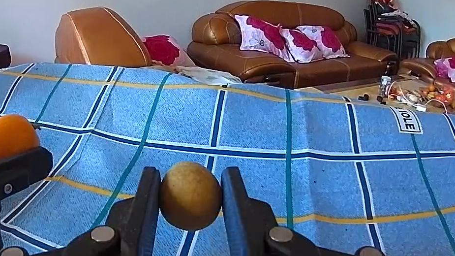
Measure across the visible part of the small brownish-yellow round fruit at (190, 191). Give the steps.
Actual size ~ 2.6 cm
Opposite edges: (190, 161), (190, 231)
Size in pixels = 231 - 161 = 70 px
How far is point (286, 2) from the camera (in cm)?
290.9
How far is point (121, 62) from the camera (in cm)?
122.7
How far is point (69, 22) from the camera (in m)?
1.408
